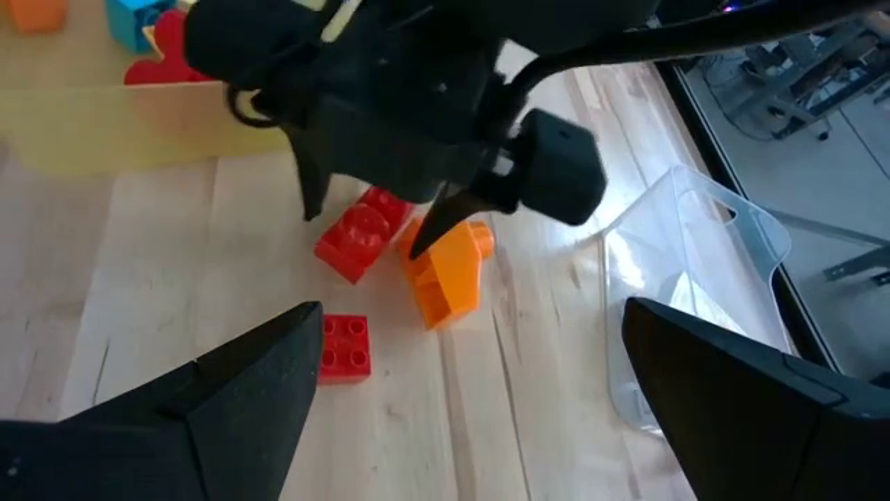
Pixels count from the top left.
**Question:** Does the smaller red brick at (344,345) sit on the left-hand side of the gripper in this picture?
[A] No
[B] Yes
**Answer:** [B] Yes

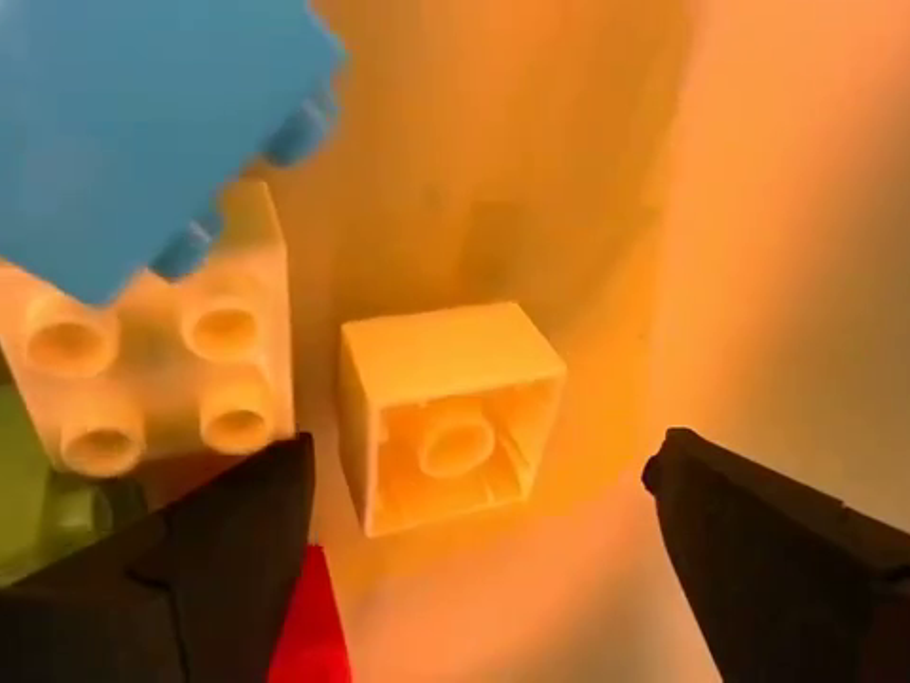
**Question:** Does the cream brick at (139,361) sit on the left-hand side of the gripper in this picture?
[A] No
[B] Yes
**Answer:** [B] Yes

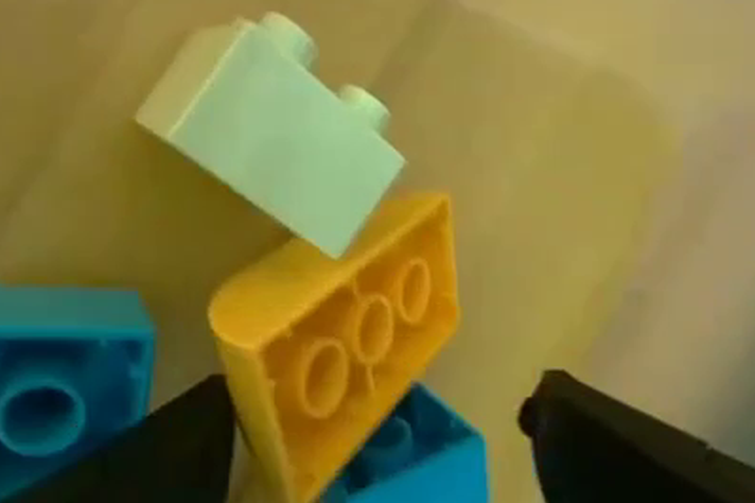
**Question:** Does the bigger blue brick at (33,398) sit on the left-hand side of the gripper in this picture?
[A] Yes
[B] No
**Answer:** [A] Yes

